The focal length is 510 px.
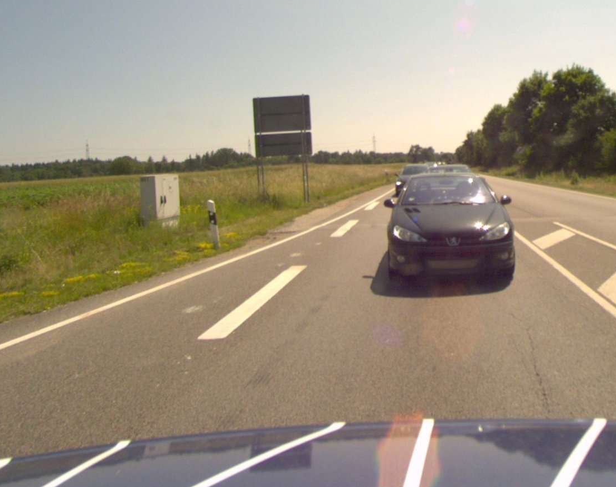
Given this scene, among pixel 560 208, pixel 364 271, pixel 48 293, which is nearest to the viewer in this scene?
pixel 364 271

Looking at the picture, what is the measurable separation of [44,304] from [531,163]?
51922mm

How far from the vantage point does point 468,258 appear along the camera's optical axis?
5.83 meters

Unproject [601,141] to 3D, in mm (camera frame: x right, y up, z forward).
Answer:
(20735, 6939, 31606)

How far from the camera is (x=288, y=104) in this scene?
2048 centimetres

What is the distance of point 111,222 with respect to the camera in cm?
1499

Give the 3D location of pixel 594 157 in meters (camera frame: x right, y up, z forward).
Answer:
(20.87, 5.99, 32.88)

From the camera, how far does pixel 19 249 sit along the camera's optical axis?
11867mm

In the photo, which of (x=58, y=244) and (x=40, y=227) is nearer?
(x=58, y=244)

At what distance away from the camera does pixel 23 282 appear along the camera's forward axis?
382 inches

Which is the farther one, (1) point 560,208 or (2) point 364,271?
(1) point 560,208

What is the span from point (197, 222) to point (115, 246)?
112 inches

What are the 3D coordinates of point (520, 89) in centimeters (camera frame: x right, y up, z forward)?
(2275, 1624, 4926)

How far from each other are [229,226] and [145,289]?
287 inches

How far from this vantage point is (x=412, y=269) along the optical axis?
6.12 metres

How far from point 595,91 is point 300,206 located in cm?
3589

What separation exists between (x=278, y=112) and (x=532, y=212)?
36.0 ft

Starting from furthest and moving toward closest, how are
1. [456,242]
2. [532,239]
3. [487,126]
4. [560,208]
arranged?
[487,126] > [560,208] > [532,239] > [456,242]

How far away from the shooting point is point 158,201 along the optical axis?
13596 millimetres

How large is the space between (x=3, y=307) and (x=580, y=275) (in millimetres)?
7614

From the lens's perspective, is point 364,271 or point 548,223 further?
point 548,223

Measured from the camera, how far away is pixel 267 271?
877 cm

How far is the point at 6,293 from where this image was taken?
8.82m
